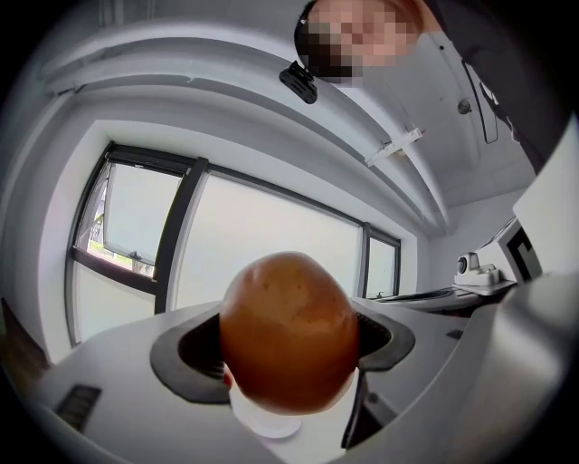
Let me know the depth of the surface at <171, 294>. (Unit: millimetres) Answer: 627 mm
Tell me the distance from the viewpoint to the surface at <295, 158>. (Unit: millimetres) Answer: 785 mm
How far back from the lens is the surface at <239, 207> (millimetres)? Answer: 944 mm
